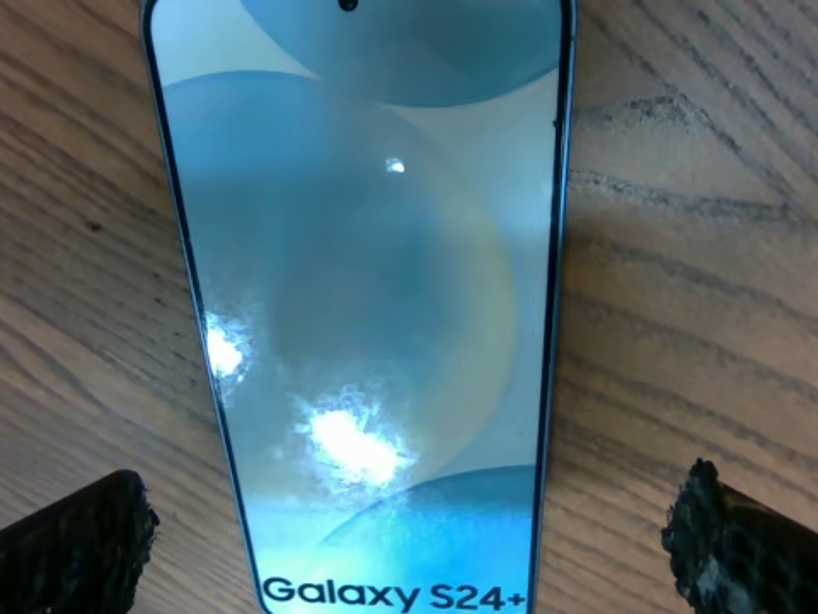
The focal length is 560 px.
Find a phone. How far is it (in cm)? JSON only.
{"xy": [363, 125], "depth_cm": 10.0}
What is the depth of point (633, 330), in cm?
12.2
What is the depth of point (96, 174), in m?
0.117
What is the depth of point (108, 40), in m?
0.106
